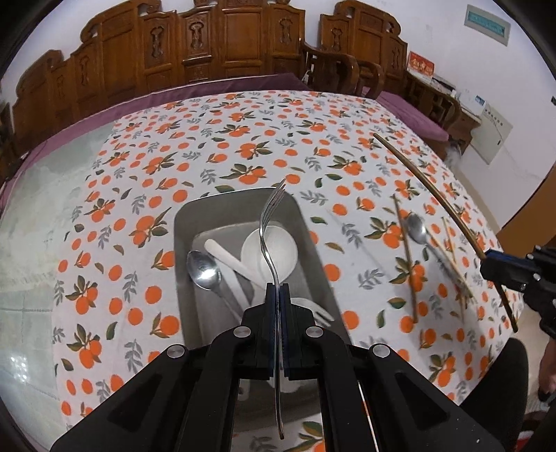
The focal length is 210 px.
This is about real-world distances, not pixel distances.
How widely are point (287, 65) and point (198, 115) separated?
89.0 centimetres

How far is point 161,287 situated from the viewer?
8.00 inches

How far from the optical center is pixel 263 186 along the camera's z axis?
29.4 centimetres

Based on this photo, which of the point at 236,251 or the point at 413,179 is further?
the point at 413,179

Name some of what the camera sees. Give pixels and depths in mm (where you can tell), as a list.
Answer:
- metal fork [262, 230]
- white plastic fork [319, 311]: 204 mm
- metal spoon [202, 269]: 199 mm
- grey tray [185, 223]: 203 mm
- white spoon [274, 249]: 208 mm

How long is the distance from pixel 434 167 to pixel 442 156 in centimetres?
91.4

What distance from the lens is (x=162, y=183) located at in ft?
0.94

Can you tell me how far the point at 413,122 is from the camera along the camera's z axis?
773mm

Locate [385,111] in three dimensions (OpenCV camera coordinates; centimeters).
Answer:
(36.2, -41.9, 55.9)

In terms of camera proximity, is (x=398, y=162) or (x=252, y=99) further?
(x=252, y=99)

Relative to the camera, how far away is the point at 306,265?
22.2 cm

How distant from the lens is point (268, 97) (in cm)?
49.1

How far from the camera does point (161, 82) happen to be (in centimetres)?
80.2

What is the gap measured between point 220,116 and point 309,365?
19.00 inches

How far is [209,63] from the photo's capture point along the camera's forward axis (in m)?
0.82

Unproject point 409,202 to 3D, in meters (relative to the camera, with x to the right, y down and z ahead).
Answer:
(0.226, -0.057, 0.313)

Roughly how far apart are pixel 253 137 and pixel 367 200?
0.754 feet

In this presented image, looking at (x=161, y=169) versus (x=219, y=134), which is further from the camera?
(x=219, y=134)
